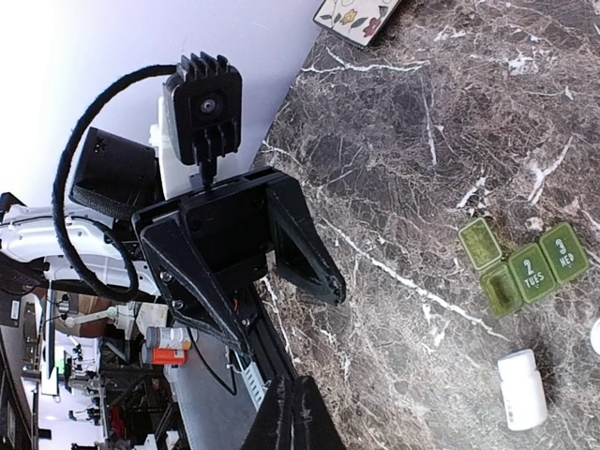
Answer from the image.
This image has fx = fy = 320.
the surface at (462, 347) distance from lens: 24.5 cm.
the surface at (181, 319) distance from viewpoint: 17.7 cm.
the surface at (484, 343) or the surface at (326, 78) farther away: The surface at (326, 78).
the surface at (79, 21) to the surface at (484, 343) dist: 71.5 cm.
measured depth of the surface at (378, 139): 37.7 cm.
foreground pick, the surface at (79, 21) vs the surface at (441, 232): The surface at (441, 232).
